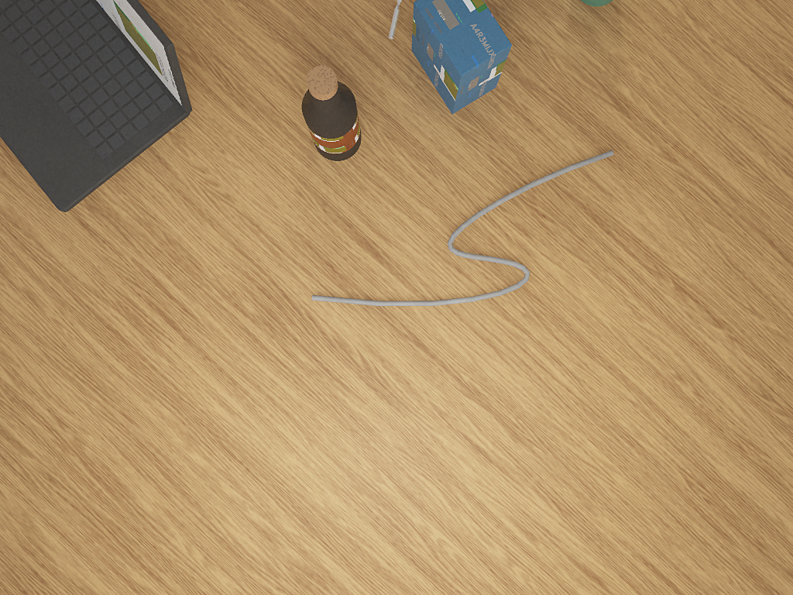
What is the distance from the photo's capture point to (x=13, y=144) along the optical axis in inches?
42.29

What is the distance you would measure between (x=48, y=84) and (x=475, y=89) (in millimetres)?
530

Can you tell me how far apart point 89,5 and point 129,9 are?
19.4 centimetres

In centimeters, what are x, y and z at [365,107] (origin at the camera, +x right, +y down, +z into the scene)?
(-3.8, -23.9, 108.9)

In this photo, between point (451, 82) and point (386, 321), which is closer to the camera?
point (451, 82)

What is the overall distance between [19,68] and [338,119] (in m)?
0.445

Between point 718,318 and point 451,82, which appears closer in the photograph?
point 451,82

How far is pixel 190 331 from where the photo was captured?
107.2cm

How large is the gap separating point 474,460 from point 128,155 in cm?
57.0

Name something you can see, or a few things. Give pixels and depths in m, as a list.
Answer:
- box (458, 48): 0.937 m
- laptop (84, 90): 1.078 m

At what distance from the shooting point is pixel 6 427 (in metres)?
1.065

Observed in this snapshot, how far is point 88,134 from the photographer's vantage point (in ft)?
3.527

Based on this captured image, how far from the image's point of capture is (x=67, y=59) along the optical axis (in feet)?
3.543

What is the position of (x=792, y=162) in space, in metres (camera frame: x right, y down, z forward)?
(0.496, -0.169, 1.085)

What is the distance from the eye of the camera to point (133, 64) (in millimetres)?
1079

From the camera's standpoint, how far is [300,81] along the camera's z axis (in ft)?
3.580

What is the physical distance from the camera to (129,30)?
1.018 metres
